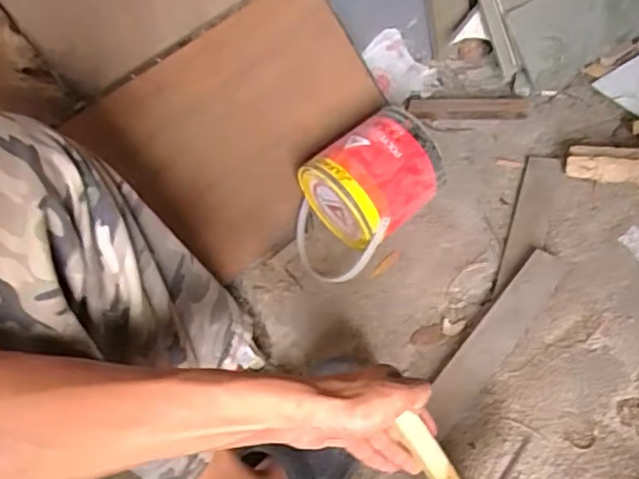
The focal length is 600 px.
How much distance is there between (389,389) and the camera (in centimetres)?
43.3

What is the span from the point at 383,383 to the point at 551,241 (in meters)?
0.484

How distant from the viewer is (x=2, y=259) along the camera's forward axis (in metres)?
0.424

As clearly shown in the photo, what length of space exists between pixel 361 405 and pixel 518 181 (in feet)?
1.953

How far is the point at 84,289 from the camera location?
471 millimetres

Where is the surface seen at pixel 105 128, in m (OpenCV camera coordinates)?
(-0.259, -0.138, 0.828)

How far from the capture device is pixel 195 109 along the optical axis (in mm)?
854

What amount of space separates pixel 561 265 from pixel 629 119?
329 mm

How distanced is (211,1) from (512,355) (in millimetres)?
598

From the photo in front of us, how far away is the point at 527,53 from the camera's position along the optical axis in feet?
3.297

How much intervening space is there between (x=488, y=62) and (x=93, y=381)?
0.963m

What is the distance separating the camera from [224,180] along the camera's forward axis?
886 mm

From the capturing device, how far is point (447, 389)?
0.713 m

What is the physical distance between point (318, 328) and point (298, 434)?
1.318 feet

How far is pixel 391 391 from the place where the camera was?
0.432m

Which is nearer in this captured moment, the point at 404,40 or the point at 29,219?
the point at 29,219

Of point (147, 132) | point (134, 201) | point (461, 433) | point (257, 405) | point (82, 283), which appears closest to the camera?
point (257, 405)

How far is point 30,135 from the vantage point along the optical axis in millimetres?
440

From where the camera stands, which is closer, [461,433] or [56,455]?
[56,455]

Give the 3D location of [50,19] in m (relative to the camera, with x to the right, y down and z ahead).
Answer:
(-0.291, -0.246, 0.759)

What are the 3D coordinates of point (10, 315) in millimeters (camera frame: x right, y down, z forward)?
(-187, 49, 421)

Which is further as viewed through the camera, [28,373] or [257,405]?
[257,405]

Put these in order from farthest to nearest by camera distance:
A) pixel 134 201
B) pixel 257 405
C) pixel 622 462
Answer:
pixel 622 462
pixel 134 201
pixel 257 405
